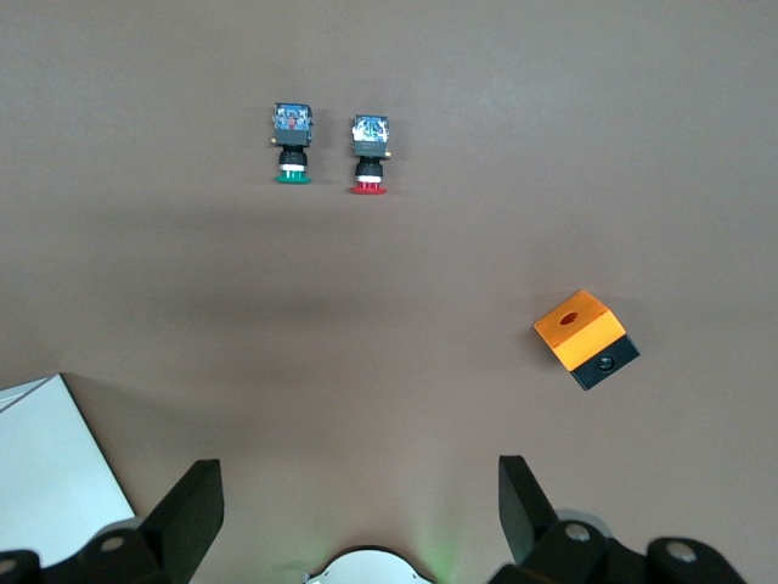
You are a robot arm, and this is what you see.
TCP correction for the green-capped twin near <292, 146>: 89 millimetres left, 173 millimetres up
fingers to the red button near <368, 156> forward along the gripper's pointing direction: 340 millimetres
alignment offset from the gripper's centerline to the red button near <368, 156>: 9 millimetres left, 163 millimetres up
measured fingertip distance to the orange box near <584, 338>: 390 millimetres
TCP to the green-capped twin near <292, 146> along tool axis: 344 millimetres
